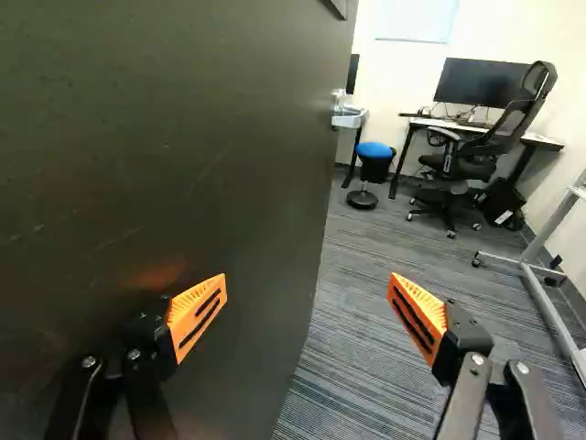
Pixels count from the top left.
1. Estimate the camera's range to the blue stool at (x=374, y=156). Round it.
1.83 m
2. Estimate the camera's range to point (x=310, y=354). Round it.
1.01 m
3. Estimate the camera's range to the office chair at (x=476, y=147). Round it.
1.56 m
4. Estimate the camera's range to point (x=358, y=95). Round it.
2.55 m
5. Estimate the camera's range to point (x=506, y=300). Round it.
1.32 m
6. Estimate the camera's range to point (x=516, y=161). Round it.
2.19 m
